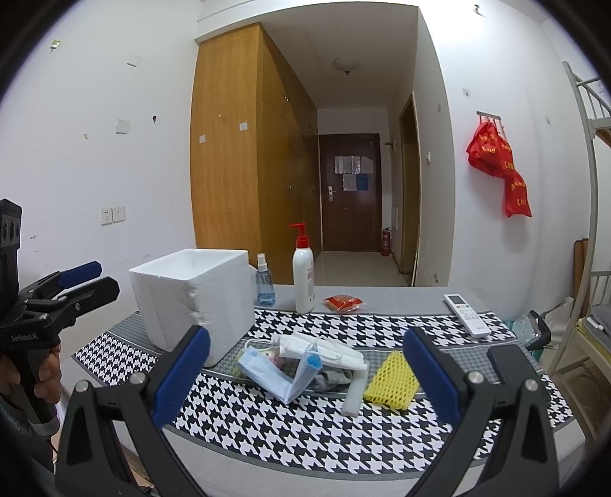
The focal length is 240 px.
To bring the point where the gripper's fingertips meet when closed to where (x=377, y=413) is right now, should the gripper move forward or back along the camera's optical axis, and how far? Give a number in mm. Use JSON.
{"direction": "forward", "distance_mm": 116}

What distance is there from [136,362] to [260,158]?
1494 millimetres

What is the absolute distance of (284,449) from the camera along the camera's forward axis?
0.663ft

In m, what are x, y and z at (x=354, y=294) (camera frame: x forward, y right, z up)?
(0.611, 0.129, -0.090)

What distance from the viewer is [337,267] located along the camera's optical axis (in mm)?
3276

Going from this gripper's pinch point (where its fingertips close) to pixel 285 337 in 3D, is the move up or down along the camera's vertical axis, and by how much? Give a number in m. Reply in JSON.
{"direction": "down", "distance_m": 0.075}

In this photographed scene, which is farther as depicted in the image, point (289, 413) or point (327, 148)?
point (327, 148)

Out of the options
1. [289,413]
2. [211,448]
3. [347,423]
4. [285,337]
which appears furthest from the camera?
[285,337]

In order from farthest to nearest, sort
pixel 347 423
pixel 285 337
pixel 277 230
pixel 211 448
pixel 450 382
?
pixel 277 230 > pixel 285 337 > pixel 347 423 > pixel 211 448 > pixel 450 382

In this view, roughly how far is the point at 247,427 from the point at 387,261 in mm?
3419

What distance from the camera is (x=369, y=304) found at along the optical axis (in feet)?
1.806

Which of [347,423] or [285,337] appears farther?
[285,337]

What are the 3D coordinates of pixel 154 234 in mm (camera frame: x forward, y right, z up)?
(1296, -991, 165)

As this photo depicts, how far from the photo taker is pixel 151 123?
1097 mm

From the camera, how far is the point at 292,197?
234.1 cm

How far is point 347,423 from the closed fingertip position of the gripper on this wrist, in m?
0.203

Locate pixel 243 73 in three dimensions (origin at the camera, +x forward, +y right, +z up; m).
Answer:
(1.284, -0.465, 1.385)

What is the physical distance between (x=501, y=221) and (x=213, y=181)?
2.013 m

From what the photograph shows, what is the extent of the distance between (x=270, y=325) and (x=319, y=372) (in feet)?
0.662

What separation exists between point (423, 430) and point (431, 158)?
6.096ft

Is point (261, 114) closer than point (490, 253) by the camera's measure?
No

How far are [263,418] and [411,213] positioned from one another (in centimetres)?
284.4

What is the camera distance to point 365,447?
196 millimetres

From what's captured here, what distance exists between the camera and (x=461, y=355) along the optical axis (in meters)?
0.322

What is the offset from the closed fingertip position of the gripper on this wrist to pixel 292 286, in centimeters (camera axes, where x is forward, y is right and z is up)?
(55.5, -4.1, -4.2)

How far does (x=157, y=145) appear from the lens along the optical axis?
1.204 meters

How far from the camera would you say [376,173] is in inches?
141.68
